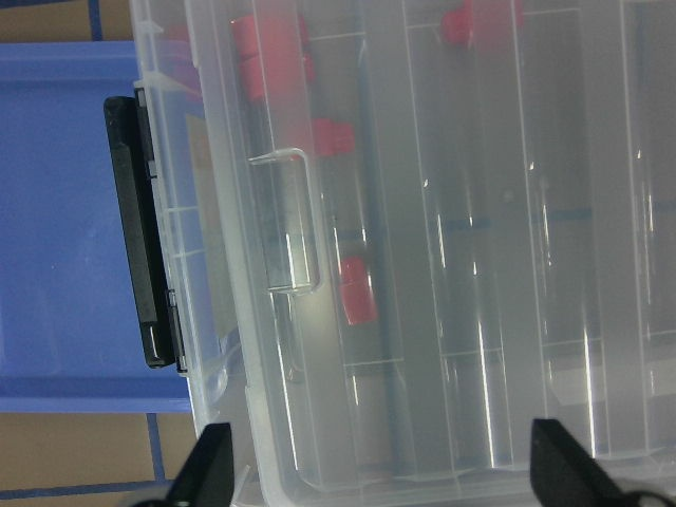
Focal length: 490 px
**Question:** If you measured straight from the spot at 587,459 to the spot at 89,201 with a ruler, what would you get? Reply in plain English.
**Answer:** Straight-line distance, the spot at 587,459 to the spot at 89,201: 46.8 cm.

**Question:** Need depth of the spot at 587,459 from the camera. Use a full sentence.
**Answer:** In camera coordinates, the spot at 587,459 has a depth of 11.9 cm.

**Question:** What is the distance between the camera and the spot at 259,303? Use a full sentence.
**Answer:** Looking through the camera, the spot at 259,303 is about 28.3 cm away.

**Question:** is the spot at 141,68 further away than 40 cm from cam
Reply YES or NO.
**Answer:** NO

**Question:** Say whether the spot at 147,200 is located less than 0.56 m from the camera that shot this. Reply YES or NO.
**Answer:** YES

